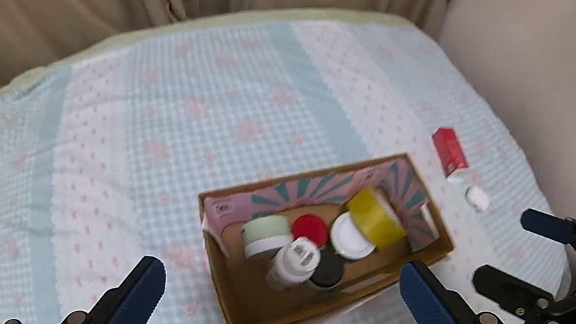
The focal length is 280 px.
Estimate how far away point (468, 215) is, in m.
0.498
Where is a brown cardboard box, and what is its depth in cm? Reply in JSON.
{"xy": [252, 307], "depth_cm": 37.9}
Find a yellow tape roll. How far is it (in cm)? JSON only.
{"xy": [377, 221], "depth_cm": 37.3}
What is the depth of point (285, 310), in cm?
38.3
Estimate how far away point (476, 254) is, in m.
0.454
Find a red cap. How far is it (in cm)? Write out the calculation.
Pixel: (312, 227)
Edges: (293, 222), (328, 235)
Size in the image = √((328 - 293)² + (235 - 222)²) = 37 px
Physical size ≈ 5.5 cm
Depth = focal length × physical size / size in the image = 280 × 5.5 / 37 = 41.6 cm
